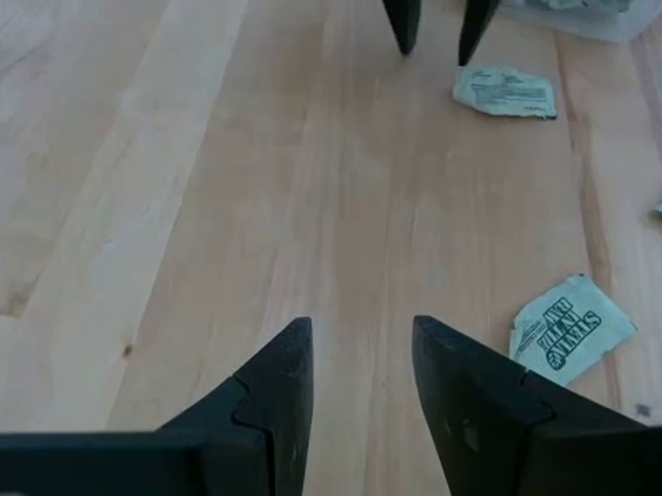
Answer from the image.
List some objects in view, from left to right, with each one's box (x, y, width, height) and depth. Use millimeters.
1. white mint packet: [452, 66, 105, 54]; 241 mm
2. white mint packet: [509, 274, 127, 112]; 180 mm

